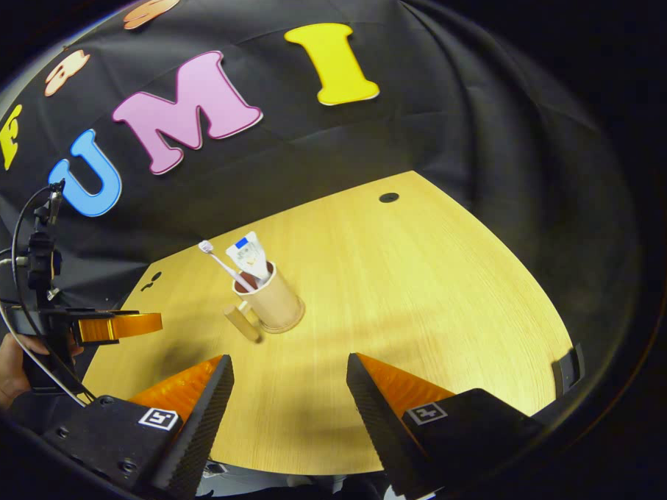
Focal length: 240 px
Does the camera see point x=460, y=346 from a shorter distance than the cup? Yes.
please estimate depth for point x=376, y=234
(Unit: mm) 478 millimetres.
